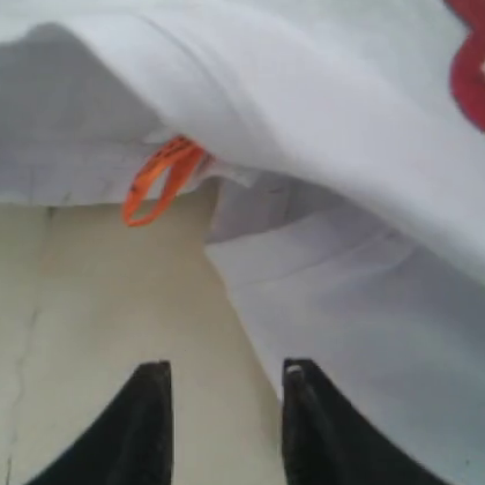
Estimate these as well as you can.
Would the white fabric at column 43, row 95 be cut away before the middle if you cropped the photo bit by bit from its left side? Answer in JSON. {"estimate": "yes"}
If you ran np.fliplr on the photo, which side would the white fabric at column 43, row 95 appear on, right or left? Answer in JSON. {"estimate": "right"}
